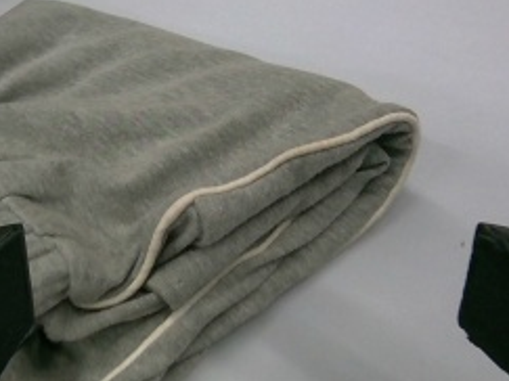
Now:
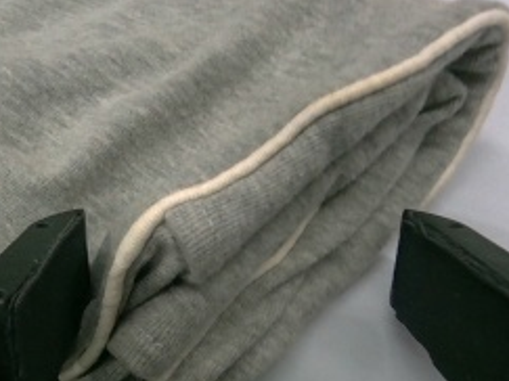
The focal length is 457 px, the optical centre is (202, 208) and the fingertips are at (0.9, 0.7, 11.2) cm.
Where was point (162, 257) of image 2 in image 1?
[187, 227]
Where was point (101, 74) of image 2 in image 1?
[160, 125]
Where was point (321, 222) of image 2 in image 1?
[290, 231]
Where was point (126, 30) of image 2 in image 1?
[178, 99]
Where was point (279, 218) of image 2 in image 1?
[261, 217]
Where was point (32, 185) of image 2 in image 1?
[111, 188]
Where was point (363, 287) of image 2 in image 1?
[317, 280]
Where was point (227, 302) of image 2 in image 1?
[224, 270]
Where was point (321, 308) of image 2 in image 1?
[287, 288]
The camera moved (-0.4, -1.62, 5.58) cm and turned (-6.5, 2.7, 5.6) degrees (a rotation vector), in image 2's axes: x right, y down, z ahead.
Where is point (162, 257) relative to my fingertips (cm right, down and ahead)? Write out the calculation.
Same point in image 1: (187, 227)
Lens distortion: small
Without the rotation = (187, 227) rotated by (6.5, -2.7, -5.6) degrees = (165, 178)
Parallax in y = 178 - 257 = -79 px
Pixels from centre = 178 - 208 = -30 px
Depth = (focal length · move down - pixels from centre · move ahead) / parallax = (457 · (-1.62) - (-30) · 5.58) / (-79) = (-740.34 - (-167.4)) / (-79) = -572.94 / (-79) = 7.3 cm
Right of the camera = (x - centre x) · depth / focal length = (162 - 202) · 7.3 / 457 = -0.6 cm
Down from the camera = (y - centre y) · depth / focal length = (257 - 208) · 7.3 / 457 = 0.8 cm
Offset = (right, down, depth) - fingertips = (-0.6, 0.8, 7.3) - (0.9, 0.7, 11.2) = (-1.5, 0.1, -3.9) cm
Would the fingertips close on that exact spot? maybe
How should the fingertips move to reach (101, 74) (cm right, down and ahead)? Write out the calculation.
Same point in image 1: (160, 125)
Lens distortion: small
Without the rotation = (160, 125) rotated by (6.5, -2.7, -5.6) degrees = (126, 75)
Parallax in x = 126 - 101 = 25 px
Pixels from centre = 126 - 202 = -76 px
Depth = (focal length · move right - pixels from centre · move ahead) / parallax = (457 · (-0.4) - (-76) · 5.58) / 25 = (-182.8 - (-424.08)) / 25 = 241.28 / 25 = 9.7 cm
Right of the camera = (x - centre x) · depth / focal length = (101 - 202) · 9.7 / 457 = -2.1 cm
Down from the camera = (y - centre y) · depth / focal length = (74 - 208) · 9.7 / 457 = -2.8 cm
Offset = (right, down, depth) - fingertips = (-2.1, -2.8, 9.7) - (0.9, 0.7, 11.2) = (-3.0, -3.5, -1.5) cm
Would the fingertips close on that exact spot? no
